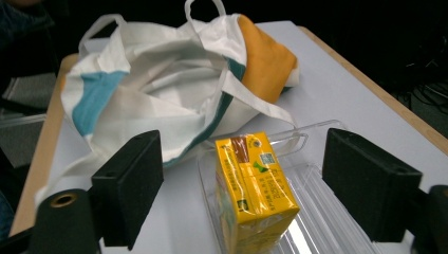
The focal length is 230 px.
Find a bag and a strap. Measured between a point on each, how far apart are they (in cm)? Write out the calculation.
Bag: pixel (182, 82), depth ≈ 39.2 cm
Strap: pixel (108, 18), depth ≈ 34.1 cm
Difference in the image plane ≈ 13.3 cm
Depth difference = 39.2 − 34.1 = 5.1 cm
Straight-line distance = √(difference in the image plane² + depth difference²) = √(13.3² + 5.1²) = 14.2 cm
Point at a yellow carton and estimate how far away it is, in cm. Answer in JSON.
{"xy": [257, 203], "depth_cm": 13.9}
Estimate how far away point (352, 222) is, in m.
0.245
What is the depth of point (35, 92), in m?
1.402
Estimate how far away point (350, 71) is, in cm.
47.0
